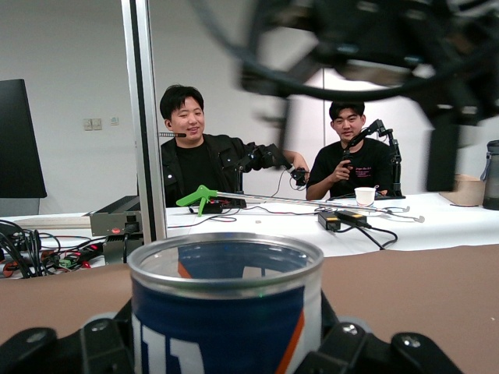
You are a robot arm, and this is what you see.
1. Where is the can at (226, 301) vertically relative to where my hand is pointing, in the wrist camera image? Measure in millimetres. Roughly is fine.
It's 36 mm up.
